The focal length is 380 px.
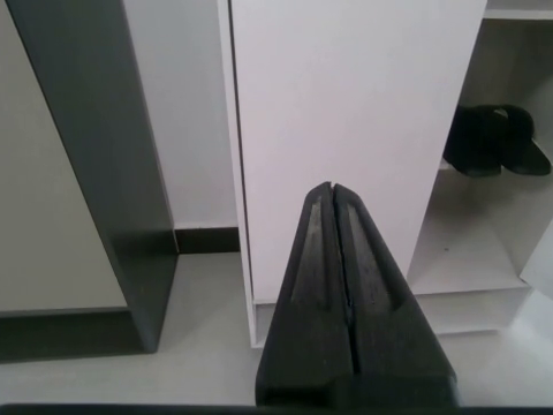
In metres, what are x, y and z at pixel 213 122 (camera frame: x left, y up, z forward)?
(0.118, 0.160, 0.724)

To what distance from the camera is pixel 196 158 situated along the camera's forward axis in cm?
76.8

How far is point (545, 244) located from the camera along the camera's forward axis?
1.896 feet

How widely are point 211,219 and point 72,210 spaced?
1.225 feet

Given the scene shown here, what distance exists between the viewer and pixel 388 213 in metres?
0.511

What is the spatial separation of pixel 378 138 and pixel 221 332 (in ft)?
1.614

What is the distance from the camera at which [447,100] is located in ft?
1.371

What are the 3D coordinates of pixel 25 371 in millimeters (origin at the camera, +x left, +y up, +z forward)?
(444, -292, 691)

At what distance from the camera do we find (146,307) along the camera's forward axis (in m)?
0.662

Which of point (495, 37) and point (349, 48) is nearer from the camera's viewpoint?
point (349, 48)

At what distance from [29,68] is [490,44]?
675mm

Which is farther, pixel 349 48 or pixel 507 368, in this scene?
pixel 507 368

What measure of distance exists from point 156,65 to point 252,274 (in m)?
0.393

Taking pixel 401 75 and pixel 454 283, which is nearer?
pixel 401 75

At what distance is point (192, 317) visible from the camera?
30.14 inches

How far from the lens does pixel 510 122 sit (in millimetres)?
598

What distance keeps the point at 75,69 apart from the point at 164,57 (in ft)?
0.716

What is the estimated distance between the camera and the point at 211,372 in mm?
678

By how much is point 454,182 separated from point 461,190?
0.077ft

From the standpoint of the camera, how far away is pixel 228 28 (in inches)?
14.90

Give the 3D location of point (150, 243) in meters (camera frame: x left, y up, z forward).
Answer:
(0.229, -0.067, 0.702)
